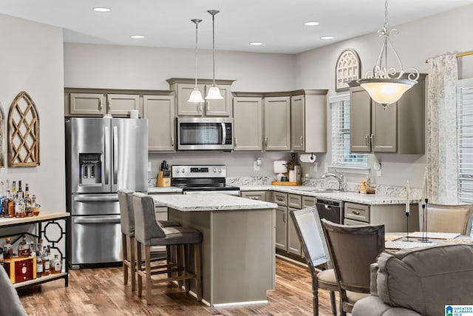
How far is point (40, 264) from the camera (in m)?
6.06
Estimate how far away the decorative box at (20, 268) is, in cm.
584.4
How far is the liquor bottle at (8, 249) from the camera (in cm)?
585.9
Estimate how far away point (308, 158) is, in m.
8.36
